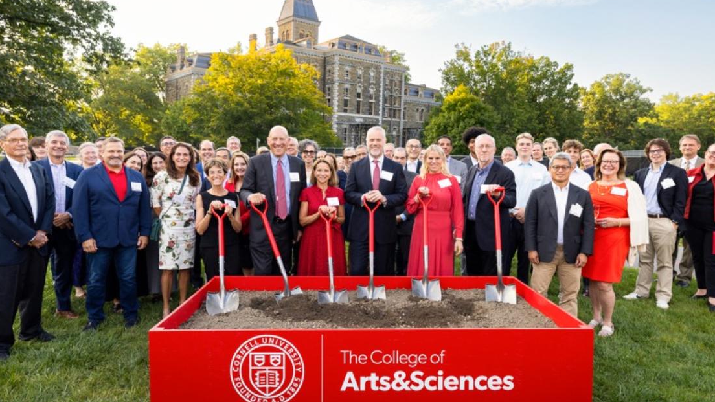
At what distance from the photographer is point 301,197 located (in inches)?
182

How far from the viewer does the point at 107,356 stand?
3692 mm

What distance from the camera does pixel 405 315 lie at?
10.5 feet

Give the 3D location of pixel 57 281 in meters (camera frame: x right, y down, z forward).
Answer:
(-3.05, 0.82, 4.67)

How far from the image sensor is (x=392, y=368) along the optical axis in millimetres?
2627

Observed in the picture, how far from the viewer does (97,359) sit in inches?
144

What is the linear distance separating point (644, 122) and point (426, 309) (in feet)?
193

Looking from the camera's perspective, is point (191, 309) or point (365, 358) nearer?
point (365, 358)

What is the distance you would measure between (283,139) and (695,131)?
6403 centimetres

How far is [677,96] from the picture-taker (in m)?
62.9

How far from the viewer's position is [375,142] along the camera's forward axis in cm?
466

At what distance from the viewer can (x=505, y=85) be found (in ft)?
135

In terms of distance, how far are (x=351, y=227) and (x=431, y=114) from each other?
131 feet

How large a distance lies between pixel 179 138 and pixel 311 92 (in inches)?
444

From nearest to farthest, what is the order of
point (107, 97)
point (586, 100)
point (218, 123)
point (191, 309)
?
point (191, 309) → point (218, 123) → point (107, 97) → point (586, 100)

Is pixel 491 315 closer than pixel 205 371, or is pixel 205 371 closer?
pixel 205 371

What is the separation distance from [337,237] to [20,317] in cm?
294

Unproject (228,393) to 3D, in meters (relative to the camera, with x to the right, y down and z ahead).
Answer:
(-0.75, 1.12, 2.64)

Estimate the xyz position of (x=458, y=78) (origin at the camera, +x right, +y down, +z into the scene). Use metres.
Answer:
(9.14, -11.15, 41.98)

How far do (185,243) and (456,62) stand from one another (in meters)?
41.5

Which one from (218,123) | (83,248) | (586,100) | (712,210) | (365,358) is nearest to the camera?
(365,358)

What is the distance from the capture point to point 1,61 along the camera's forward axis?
15893 mm

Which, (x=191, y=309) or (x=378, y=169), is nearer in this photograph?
(x=191, y=309)
